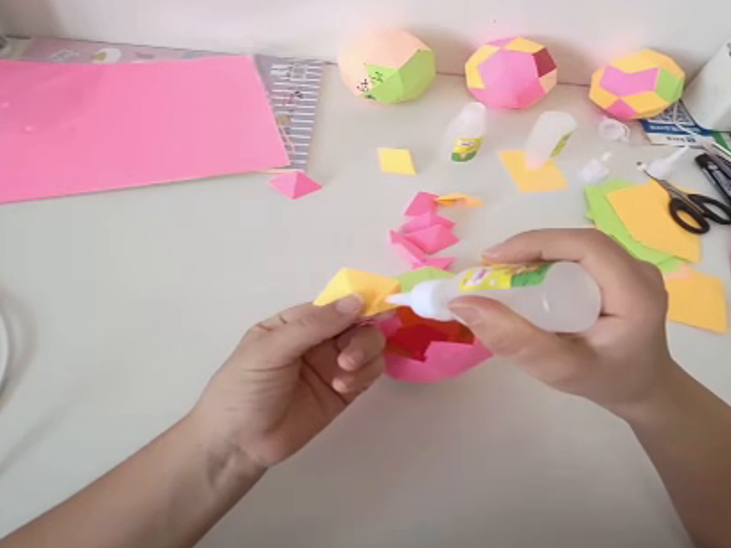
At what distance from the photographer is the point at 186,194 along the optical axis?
491 millimetres

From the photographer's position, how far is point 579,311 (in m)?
0.22

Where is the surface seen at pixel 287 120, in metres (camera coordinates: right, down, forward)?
(-0.076, -0.197, 0.539)

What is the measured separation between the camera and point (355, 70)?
20.40 inches

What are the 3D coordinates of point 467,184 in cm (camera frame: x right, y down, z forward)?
(9.3, -10.8, 50.9)

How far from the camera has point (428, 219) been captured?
0.48m

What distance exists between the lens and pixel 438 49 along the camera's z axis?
575 mm

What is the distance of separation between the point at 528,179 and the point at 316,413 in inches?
13.36

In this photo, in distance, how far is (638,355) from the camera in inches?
8.80

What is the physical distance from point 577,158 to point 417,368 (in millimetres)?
339

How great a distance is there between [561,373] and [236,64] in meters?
0.53

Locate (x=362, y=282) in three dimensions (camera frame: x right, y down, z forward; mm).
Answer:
(-1, 5, 302)

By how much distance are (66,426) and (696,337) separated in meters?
0.44

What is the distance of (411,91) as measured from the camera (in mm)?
531

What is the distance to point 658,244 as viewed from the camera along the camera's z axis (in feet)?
1.60

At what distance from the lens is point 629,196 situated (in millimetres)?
518
